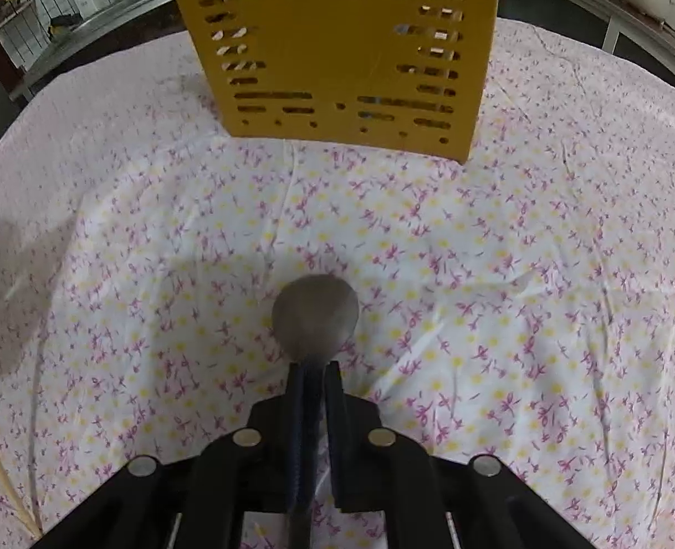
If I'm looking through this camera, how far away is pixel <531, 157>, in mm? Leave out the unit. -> 179
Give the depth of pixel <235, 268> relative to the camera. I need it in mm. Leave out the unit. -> 157
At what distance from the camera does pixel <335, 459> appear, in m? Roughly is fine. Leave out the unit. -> 0.08
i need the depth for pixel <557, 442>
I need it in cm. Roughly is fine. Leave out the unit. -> 11
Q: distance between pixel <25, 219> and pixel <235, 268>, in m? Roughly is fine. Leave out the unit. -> 0.22
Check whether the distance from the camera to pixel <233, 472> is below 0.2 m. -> Yes.
